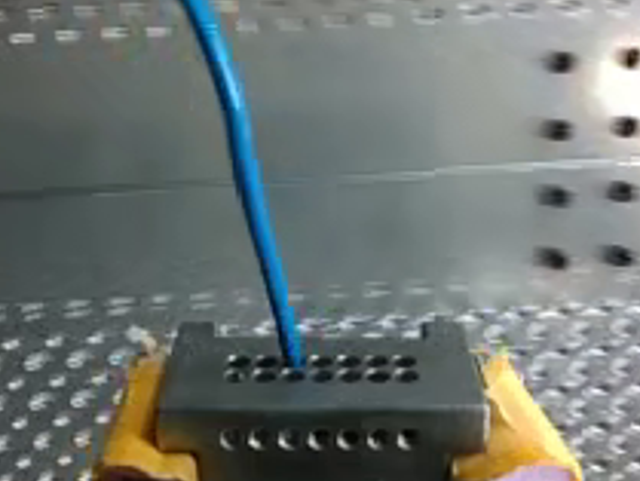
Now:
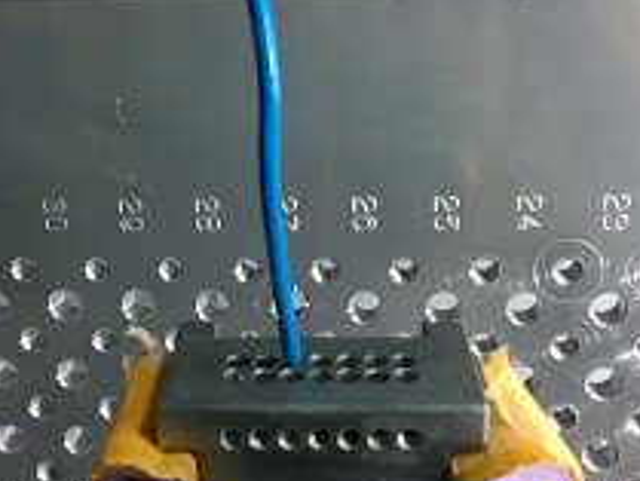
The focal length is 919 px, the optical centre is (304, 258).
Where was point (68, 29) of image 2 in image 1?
out of view
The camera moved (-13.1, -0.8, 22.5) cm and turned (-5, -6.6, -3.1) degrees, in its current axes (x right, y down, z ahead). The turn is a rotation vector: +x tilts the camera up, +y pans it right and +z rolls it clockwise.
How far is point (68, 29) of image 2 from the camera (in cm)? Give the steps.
In image 1: out of view, so can't triangulate
Estimated depth ~ 22.2 cm
